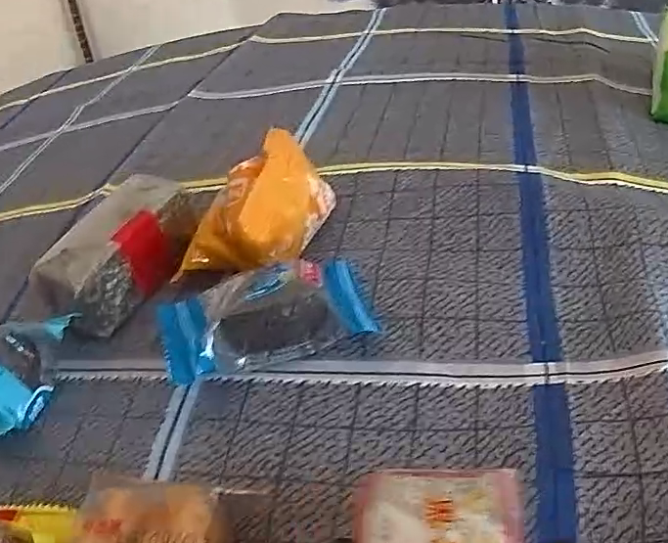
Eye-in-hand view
quick q: the surface at 369,55 under 20 centimetres from the cam? Answer: no
Answer this for the image: the surface at 286,92 closer to the camera than the surface at 528,148? Answer: no
Measure the straight-line distance from the surface at 286,92 to the surface at 411,266. No need to be exact. Say it as you would aloud. Answer: nineteen centimetres
Estimate the distance from the camera to the surface at 542,540. No need to be exact. Say it as you would aloud. Answer: twelve centimetres
